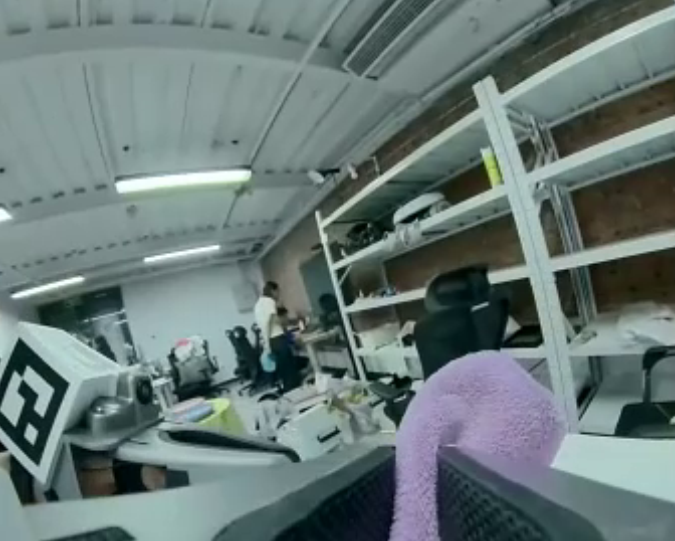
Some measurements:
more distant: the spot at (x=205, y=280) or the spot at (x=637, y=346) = the spot at (x=205, y=280)
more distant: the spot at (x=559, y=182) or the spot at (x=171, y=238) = the spot at (x=171, y=238)
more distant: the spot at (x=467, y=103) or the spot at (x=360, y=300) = the spot at (x=360, y=300)
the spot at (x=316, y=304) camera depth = 4.2 m
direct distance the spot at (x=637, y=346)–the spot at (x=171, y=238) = 6.3 m
